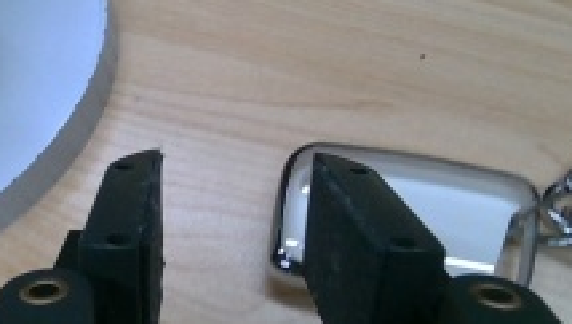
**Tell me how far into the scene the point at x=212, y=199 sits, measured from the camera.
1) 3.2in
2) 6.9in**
2

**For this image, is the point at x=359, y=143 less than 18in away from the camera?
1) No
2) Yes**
2

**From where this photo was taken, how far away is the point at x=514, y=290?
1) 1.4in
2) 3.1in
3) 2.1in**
2

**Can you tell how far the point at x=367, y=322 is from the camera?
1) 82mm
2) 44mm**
1

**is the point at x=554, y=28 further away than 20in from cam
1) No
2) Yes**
1

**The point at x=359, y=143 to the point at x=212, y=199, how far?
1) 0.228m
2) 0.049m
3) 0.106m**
2

